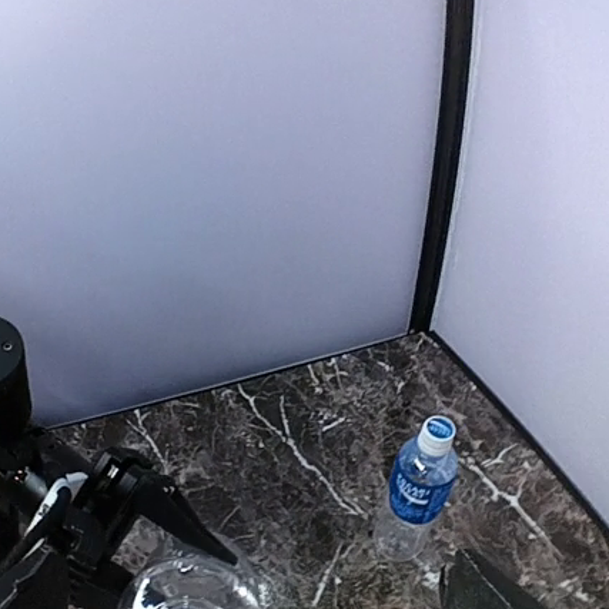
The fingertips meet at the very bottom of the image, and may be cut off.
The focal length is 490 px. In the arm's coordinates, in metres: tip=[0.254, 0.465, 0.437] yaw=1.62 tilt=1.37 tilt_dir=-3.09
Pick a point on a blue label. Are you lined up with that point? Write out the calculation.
Blue label: at (417, 504)
Going straight down, the gripper lands: below the image
Offset right in the image ≈ 0.149 m
Offset up in the image ≈ 0.199 m
Image right, in the arm's axes = (cos(yaw), sin(yaw)) = (cos(1.62), sin(1.62)) = (-0.049, 0.999)
Image up, in the arm's axes = (-sin(yaw), cos(yaw)) = (-0.999, -0.049)
Move = offset right · image right + offset up · image up = 0.149 · (-0.049, 0.999) + 0.199 · (-0.999, -0.049) = (-0.206, 0.139) m
Target = tip + move = (0.254, 0.465) + (-0.206, 0.139) = (0.048, 0.604) m
Length of the move = √((-0.206)² + 0.139²) = 0.249 m
Lined up (within 0.02 m)? 0.249 ≥ 0.02, so no
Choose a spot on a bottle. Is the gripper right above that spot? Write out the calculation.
Bottle: at (422, 475)
Going straight down, the gripper lands: below the image
Offset right in the image ≈ 0.148 m
Offset up in the image ≈ 0.209 m
Image right, in the arm's axes = (cos(yaw), sin(yaw)) = (cos(1.62), sin(1.62)) = (-0.049, 0.999)
Image up, in the arm's axes = (-sin(yaw), cos(yaw)) = (-0.999, -0.049)
Move = offset right · image right + offset up · image up = 0.148 · (-0.049, 0.999) + 0.209 · (-0.999, -0.049) = (-0.216, 0.138) m
Target = tip + move = (0.254, 0.465) + (-0.216, 0.138) = (0.038, 0.603) m
Length of the move = √((-0.216)² + 0.138²) = 0.256 m
Lined up (within 0.02 m)? 0.256 ≥ 0.02, so no
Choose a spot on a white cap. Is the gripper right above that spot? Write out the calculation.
White cap: at (438, 431)
Going straight down, the gripper lands: below the image
Offset right in the image ≈ 0.156 m
Offset up in the image ≈ 0.224 m
Image right, in the arm's axes = (cos(yaw), sin(yaw)) = (cos(1.62), sin(1.62)) = (-0.049, 0.999)
Image up, in the arm's axes = (-sin(yaw), cos(yaw)) = (-0.999, -0.049)
Move = offset right · image right + offset up · image up = 0.156 · (-0.049, 0.999) + 0.224 · (-0.999, -0.049) = (-0.231, 0.145) m
Target = tip + move = (0.254, 0.465) + (-0.231, 0.145) = (0.023, 0.610) m
Length of the move = √((-0.231)² + 0.145²) = 0.273 m
Lined up (within 0.02 m)? 0.273 ≥ 0.02, so no
